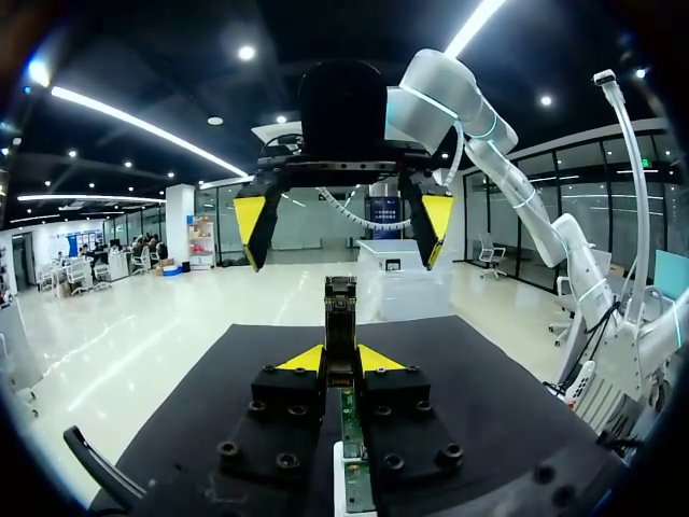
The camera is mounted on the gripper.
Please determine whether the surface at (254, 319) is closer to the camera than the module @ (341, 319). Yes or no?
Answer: no
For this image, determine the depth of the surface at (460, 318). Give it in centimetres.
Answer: 61.8 centimetres
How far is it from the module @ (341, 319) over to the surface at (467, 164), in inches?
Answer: 240.4 inches
